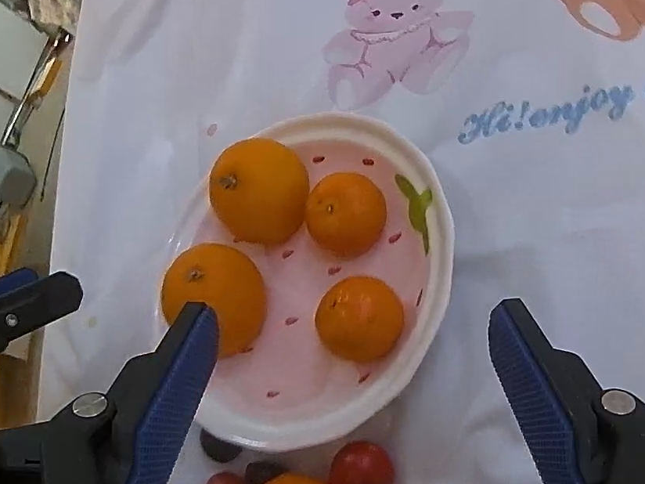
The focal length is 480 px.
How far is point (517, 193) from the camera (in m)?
0.230
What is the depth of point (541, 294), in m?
0.202
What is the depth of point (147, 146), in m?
0.381
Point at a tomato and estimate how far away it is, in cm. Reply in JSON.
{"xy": [362, 471], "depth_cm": 19.1}
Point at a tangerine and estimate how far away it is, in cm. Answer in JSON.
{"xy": [218, 276], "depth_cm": 24.9}
